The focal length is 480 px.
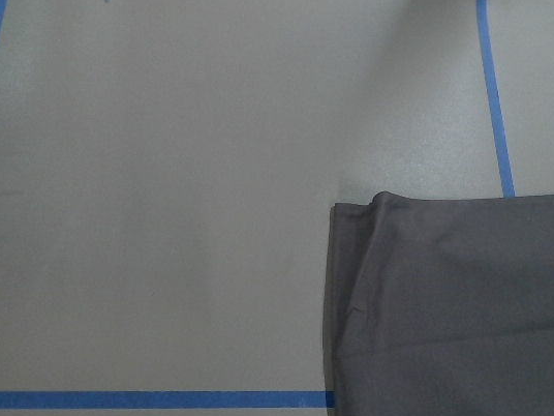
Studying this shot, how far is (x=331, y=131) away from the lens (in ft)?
1.226

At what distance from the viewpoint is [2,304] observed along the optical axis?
12.05 inches

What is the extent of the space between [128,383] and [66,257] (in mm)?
92

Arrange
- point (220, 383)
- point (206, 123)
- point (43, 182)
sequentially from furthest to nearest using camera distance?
point (206, 123) > point (43, 182) > point (220, 383)

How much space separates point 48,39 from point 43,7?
30mm

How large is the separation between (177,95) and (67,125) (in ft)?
0.266

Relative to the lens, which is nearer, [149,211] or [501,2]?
[149,211]

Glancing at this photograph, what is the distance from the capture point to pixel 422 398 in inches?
12.14

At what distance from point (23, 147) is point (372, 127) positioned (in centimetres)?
25.6

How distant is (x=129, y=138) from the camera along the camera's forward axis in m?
0.354

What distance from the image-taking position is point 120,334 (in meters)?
0.307

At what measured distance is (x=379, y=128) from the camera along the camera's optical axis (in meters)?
0.379

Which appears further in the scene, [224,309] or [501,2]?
[501,2]

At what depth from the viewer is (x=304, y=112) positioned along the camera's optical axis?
0.377 m

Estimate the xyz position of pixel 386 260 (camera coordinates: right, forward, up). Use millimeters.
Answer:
(77, 338, -37)

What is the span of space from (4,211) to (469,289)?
12.76 inches

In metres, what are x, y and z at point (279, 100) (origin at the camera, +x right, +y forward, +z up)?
(0.002, 0.378, 0.083)

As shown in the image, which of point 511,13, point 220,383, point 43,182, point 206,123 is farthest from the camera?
point 511,13

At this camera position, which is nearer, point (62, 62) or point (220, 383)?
point (220, 383)

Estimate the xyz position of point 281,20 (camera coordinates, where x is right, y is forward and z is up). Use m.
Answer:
(0.004, 0.405, 0.156)

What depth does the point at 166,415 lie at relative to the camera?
0.293 metres

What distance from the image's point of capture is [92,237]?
0.326m

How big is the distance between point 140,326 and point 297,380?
107 mm
